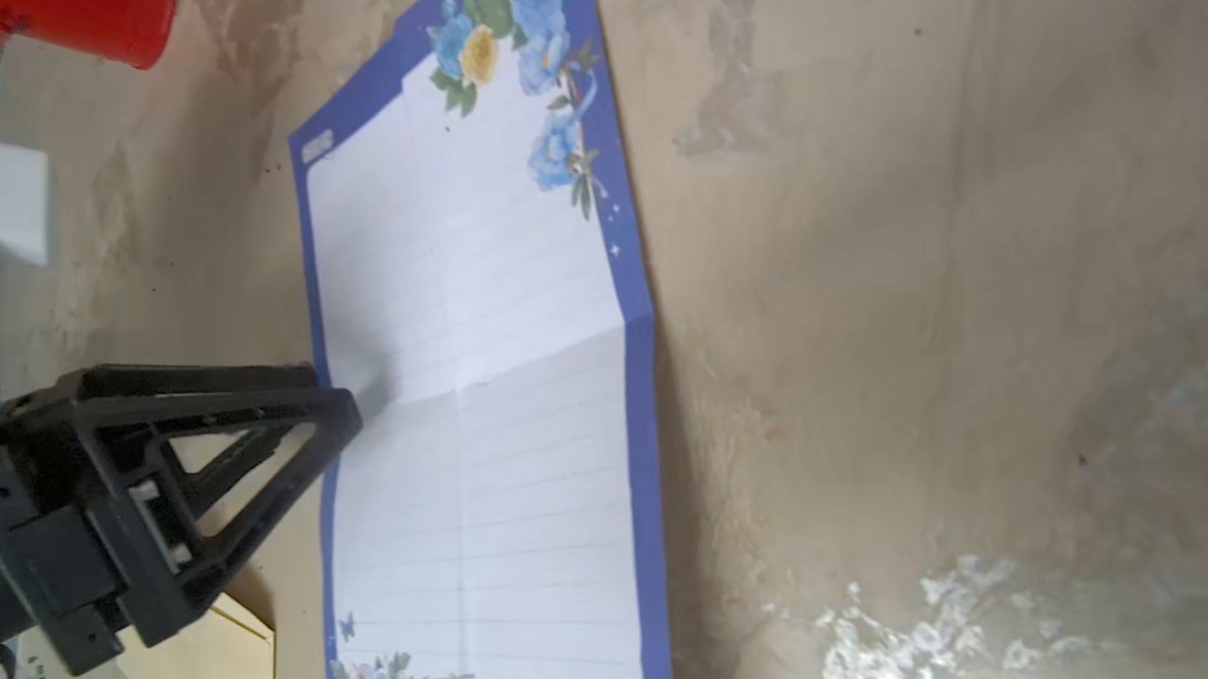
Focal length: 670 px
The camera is 161 mm above the tabletop.
